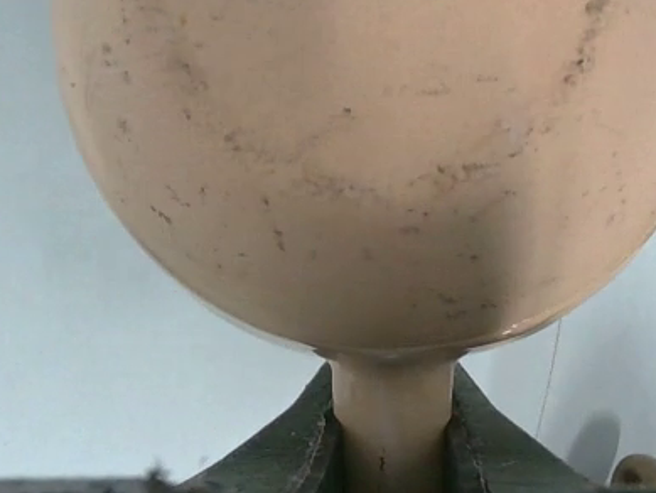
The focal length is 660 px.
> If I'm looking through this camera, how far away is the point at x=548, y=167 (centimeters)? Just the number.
7.6
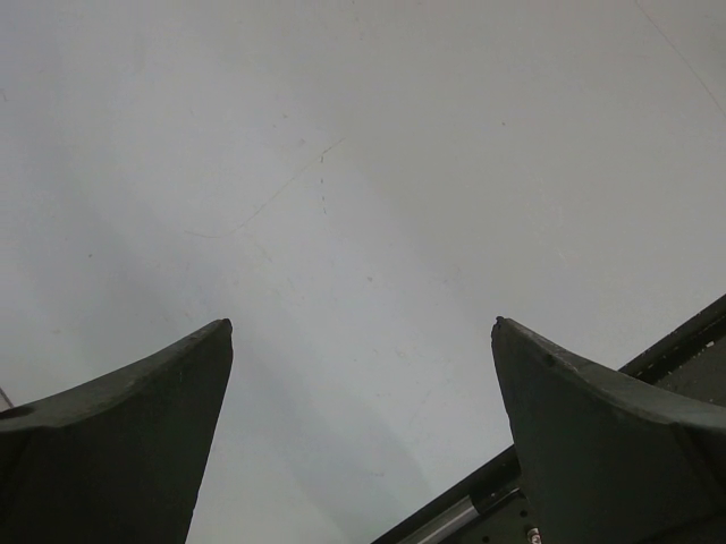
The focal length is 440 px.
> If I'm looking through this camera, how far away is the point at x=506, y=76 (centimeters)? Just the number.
38.5
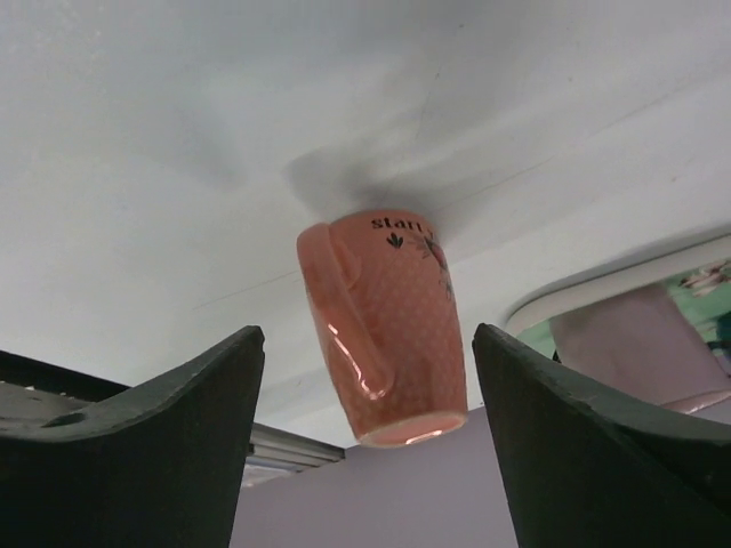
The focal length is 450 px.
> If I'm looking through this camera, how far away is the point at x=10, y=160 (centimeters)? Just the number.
13.8
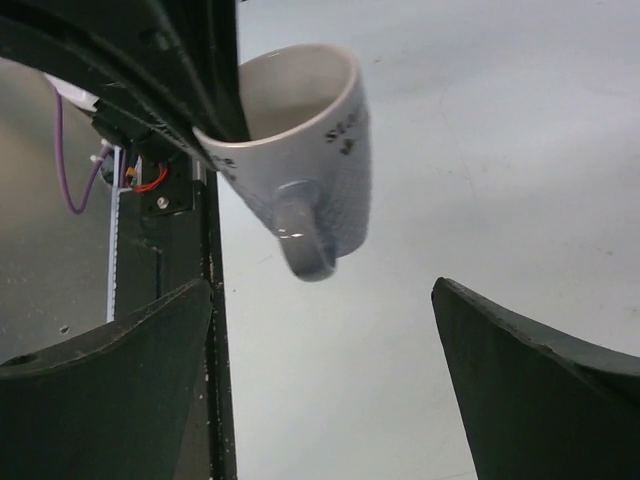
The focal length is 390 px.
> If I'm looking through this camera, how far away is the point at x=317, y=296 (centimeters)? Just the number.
44.7
